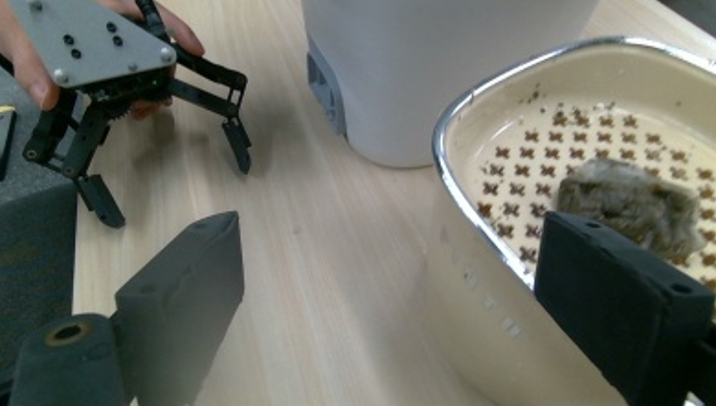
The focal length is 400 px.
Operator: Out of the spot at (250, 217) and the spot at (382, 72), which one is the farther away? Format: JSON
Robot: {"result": "spot at (250, 217)"}
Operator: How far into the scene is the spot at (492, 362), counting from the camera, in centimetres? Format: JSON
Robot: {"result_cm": 17.7}
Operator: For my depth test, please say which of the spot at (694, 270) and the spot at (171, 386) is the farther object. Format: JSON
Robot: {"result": "spot at (694, 270)"}
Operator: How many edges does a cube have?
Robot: A cube has 12 edges.
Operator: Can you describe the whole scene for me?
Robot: Two dark gripper jaws reach over a pale wood-grain surface, with a cream, silver-rimmed basket on the right that holds a fuzzy grey-brown lump. At the upper left, a hand holds a black mechanical claw with a grey plate on top. A whitish, rounded object with a grey panel on its side stands in the background.
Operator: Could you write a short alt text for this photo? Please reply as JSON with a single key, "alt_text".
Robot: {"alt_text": "Dark gripper jaws over a pale wooden table, with a cream perforated basket holding a grey-brown lump and a hand holding a black mechanical claw nearby."}
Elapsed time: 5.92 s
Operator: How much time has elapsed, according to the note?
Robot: 5.92 s
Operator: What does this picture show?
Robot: It shows a gripper's view of a light wooden tabletop with a cream perforated basket, a whitish rounded object and a hand-held mechanical claw.
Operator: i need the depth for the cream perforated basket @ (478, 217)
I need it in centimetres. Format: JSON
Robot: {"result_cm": 13.4}
